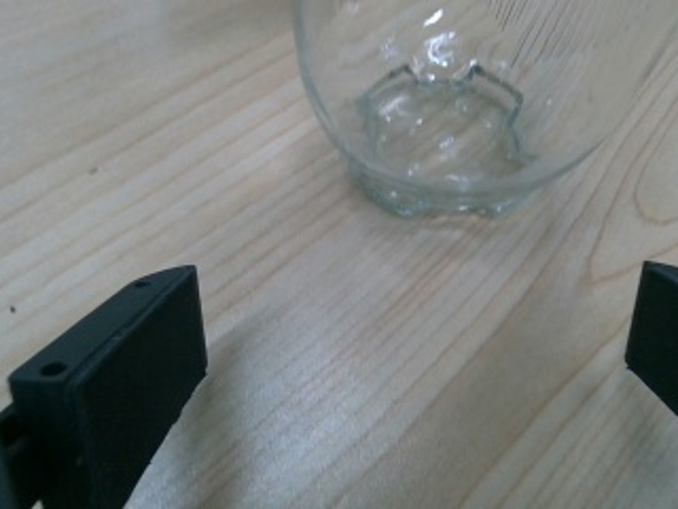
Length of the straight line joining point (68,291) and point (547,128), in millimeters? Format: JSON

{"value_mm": 143}

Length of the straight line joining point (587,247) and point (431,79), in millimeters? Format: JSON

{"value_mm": 75}

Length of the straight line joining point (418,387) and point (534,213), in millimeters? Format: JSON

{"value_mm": 59}

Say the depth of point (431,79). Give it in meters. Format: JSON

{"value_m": 0.153}

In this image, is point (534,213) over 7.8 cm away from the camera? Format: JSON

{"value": true}

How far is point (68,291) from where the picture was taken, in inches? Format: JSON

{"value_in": 4.6}

